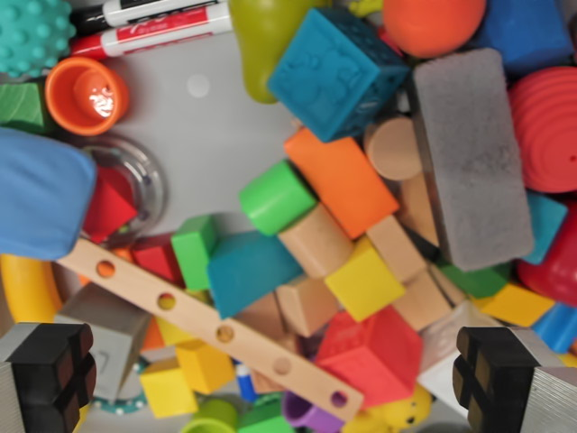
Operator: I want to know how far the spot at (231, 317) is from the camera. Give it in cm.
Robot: I'd say 36.2 centimetres.
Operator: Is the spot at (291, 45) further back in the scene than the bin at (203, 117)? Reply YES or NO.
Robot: NO
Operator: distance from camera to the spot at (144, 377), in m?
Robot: Looks like 0.389 metres.
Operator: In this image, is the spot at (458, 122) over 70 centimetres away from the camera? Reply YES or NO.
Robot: NO
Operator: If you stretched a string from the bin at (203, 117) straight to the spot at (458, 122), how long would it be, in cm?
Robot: About 18.2 centimetres.
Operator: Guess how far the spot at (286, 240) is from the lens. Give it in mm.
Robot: 337 millimetres.
